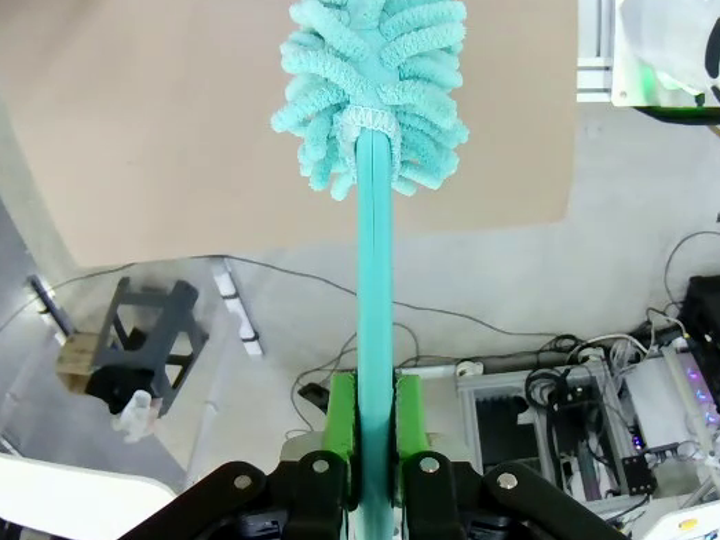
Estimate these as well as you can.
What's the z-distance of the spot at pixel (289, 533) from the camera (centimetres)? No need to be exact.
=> 8 centimetres
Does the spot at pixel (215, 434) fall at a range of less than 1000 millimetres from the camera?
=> No
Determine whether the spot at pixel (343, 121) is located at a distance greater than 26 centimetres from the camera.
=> No
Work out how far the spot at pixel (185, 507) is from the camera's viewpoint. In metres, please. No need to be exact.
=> 0.09 metres
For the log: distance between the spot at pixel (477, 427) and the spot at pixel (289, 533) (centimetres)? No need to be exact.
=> 176 centimetres
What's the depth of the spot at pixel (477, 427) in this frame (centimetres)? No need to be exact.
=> 171 centimetres
